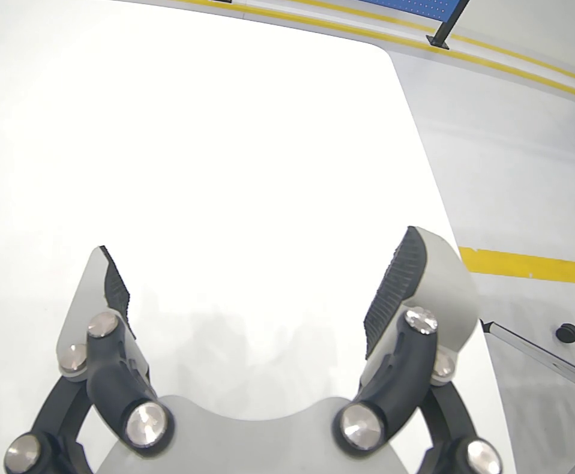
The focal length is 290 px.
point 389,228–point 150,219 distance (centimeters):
19.0
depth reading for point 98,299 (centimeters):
8.3
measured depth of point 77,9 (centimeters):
32.4
